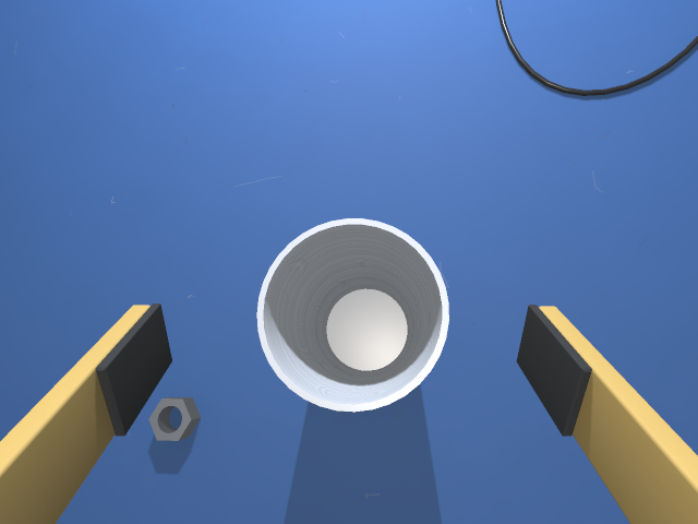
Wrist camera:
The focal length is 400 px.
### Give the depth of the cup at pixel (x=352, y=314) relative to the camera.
10.8 inches

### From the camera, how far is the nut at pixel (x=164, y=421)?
10.6 inches

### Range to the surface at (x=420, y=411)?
10.2 inches

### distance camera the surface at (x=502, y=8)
12.8 inches

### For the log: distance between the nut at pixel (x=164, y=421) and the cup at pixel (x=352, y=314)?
5.7 inches

